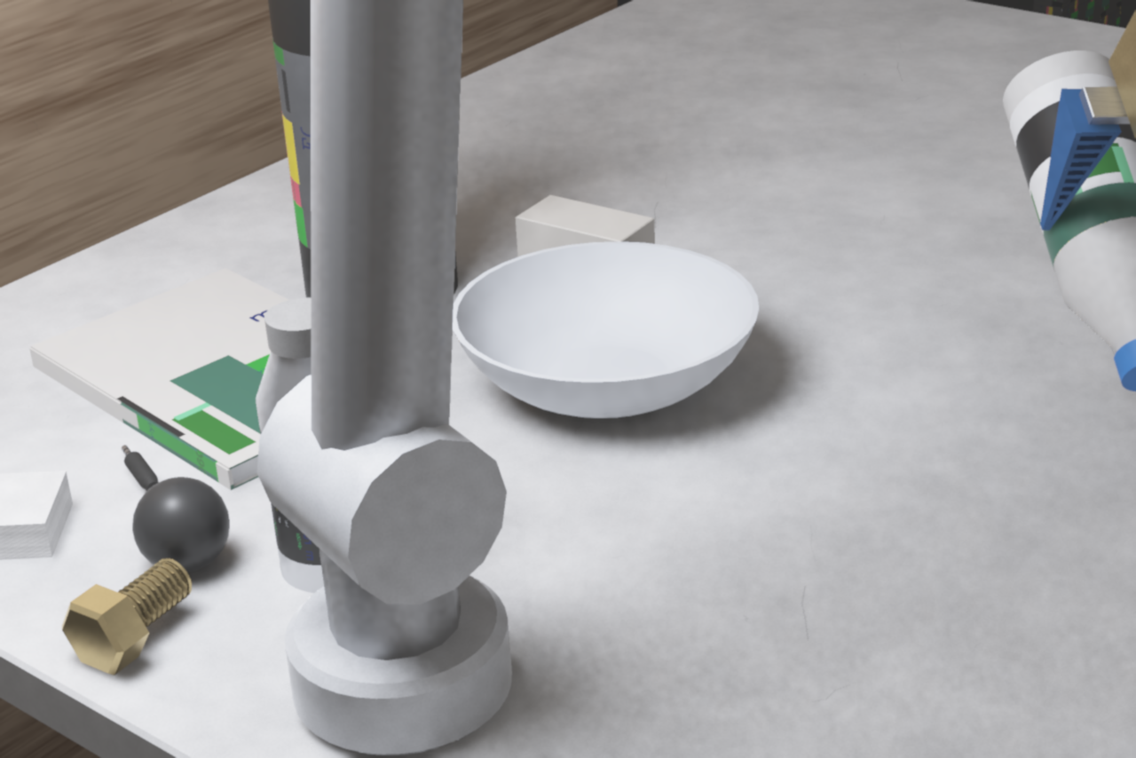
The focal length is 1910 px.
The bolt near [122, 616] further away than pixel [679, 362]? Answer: no
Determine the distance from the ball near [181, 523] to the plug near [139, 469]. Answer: 99mm
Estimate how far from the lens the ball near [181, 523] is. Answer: 830mm
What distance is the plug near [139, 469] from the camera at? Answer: 919mm
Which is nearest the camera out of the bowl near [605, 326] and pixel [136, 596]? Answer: pixel [136, 596]
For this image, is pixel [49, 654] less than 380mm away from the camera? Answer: no
